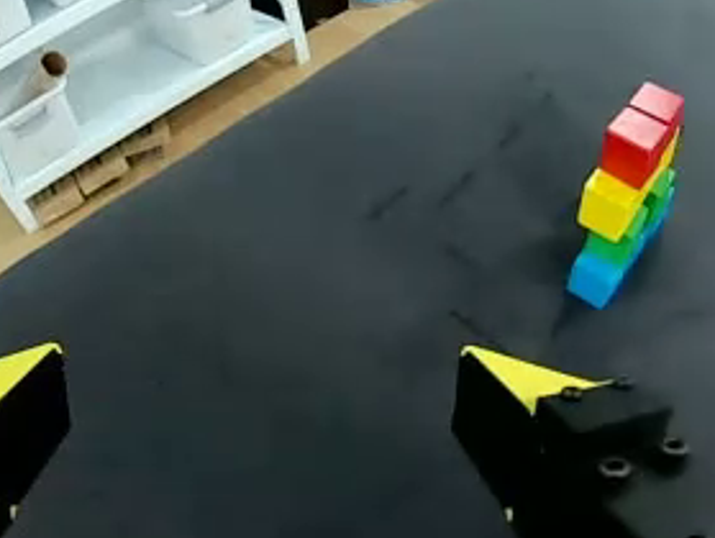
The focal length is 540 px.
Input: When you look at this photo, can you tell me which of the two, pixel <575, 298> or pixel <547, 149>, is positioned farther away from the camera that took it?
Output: Pixel <547, 149>
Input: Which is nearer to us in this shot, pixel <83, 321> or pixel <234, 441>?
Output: Pixel <234, 441>
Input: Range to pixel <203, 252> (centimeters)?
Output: 40.6 cm
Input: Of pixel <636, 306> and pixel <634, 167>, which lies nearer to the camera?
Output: Pixel <634, 167>
